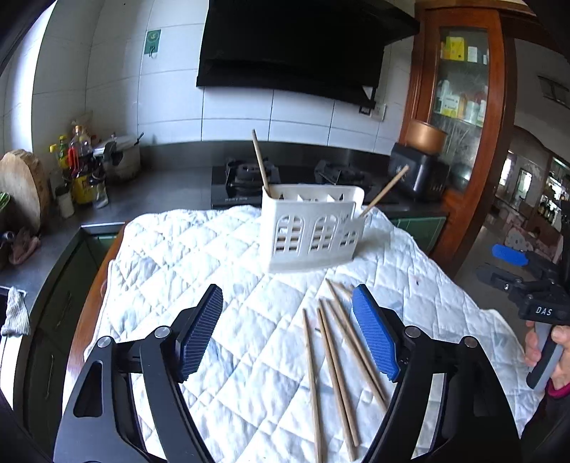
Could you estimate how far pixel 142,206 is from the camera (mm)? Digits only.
584
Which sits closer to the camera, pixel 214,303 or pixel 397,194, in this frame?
pixel 214,303
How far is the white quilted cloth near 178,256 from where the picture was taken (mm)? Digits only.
387
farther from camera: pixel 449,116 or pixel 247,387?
pixel 449,116
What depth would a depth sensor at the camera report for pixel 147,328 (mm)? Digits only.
246
